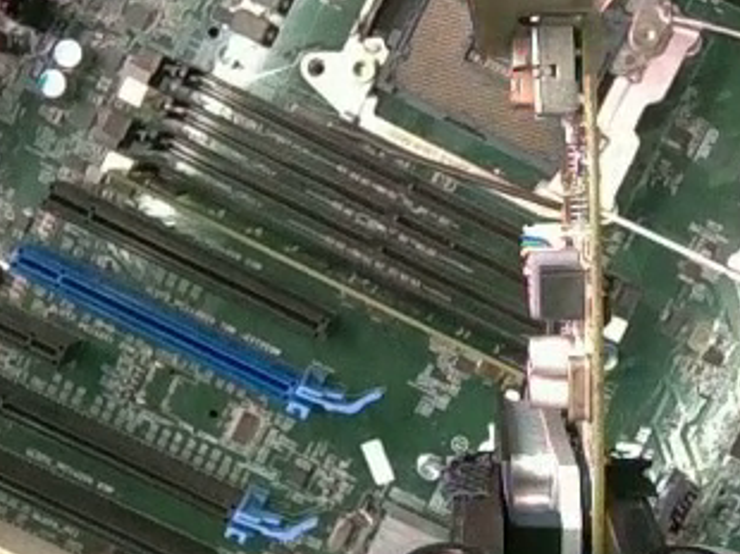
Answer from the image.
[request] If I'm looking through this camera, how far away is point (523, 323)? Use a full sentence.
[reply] The distance between the lens and point (523, 323) is 27.7 centimeters.
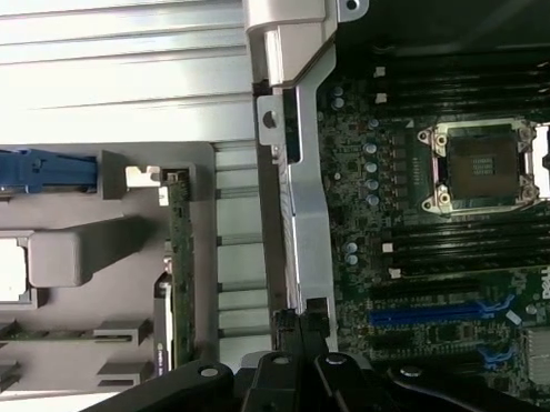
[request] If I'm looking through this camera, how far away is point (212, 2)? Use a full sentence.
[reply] The distance between the lens and point (212, 2) is 36.1 centimeters.
